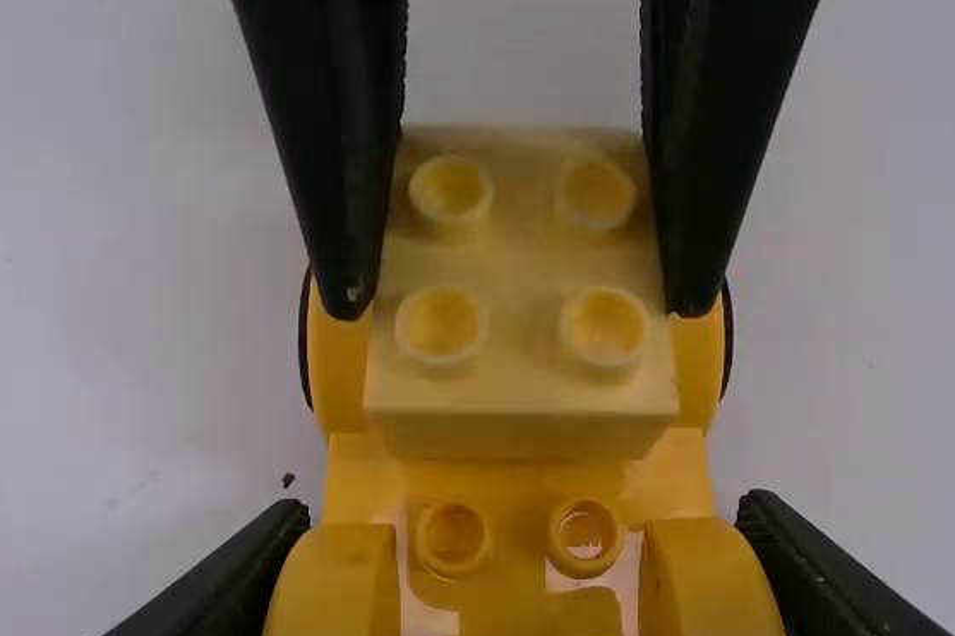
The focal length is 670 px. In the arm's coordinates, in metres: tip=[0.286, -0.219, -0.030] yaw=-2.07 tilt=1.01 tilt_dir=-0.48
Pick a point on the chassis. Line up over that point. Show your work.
Chassis: pixel (537, 630)
Where the gripper would land: (524, 535)
Error right in the picture ≈ 0.002 m
Error up in the picture ≈ -0.014 m
Picture right, in the arm's axes = (cos(yaw), sin(yaw)) = (cos(-2.07), sin(-2.07)) = (-0.479, -0.878)
Picture up, in the arm's axes = (-sin(yaw), cos(yaw)) = (0.878, -0.479)
Move = error right × picture right + error up × picture up = 0.002 × (-0.479, -0.878) + (-0.014) × (0.878, -0.479) = (-0.013, 0.005) m
Target = tip + move = (0.286, -0.219) + (-0.013, 0.005) = (0.273, -0.214) m
Distance to move = √((-0.013)² + 0.005²) = 0.014 m
Lined up before the move (within 0.02 m)? 0.014 < 0.02, so yes
